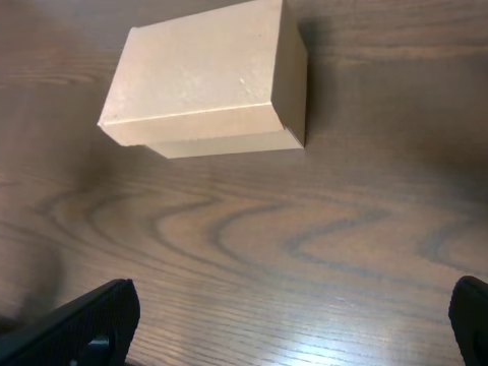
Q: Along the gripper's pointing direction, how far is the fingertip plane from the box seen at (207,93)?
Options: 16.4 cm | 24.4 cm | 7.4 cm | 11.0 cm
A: 24.4 cm
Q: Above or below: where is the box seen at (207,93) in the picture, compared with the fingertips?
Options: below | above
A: above
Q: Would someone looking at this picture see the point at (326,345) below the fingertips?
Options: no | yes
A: yes
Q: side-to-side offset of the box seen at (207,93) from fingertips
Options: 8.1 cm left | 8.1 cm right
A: 8.1 cm left
